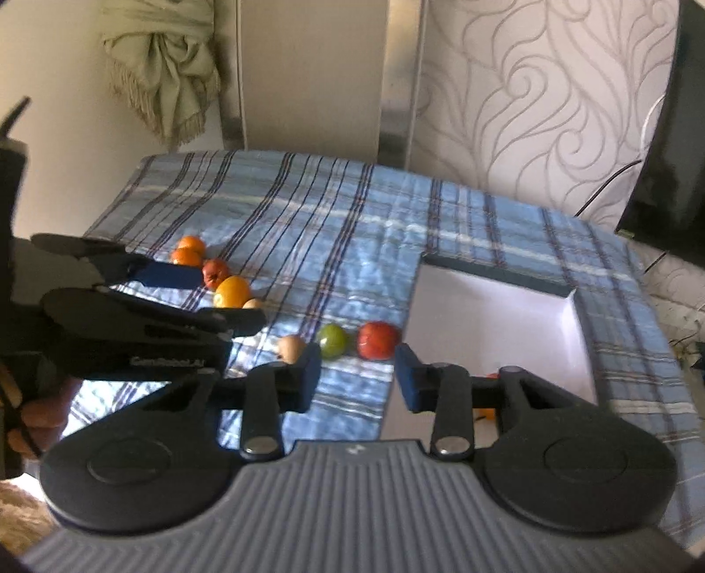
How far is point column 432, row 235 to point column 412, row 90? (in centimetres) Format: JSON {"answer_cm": 26.5}
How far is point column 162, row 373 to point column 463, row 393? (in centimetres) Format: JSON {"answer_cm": 11.9}
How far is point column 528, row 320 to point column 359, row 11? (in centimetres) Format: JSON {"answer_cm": 52.3}
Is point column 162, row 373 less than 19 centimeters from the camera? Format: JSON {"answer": true}
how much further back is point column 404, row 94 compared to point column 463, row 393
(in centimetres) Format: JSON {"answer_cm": 41.6}
